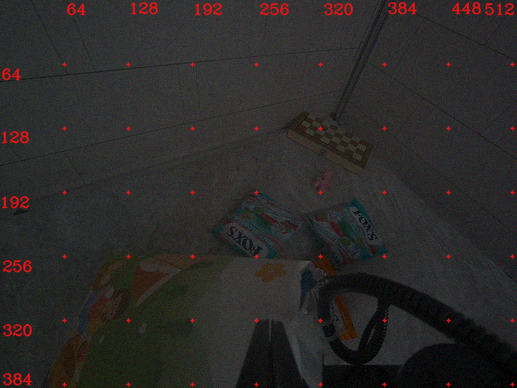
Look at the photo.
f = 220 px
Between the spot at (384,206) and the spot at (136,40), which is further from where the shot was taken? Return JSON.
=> {"result": "spot at (384,206)"}
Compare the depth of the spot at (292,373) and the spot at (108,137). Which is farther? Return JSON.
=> {"result": "spot at (108,137)"}
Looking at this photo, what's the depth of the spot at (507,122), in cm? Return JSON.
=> {"result_cm": 47}
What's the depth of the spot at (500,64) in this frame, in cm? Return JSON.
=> {"result_cm": 46}
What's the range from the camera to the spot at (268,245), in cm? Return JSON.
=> {"result_cm": 43}
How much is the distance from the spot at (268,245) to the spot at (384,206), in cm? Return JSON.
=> {"result_cm": 35}
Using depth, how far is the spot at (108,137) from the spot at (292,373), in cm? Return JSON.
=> {"result_cm": 52}
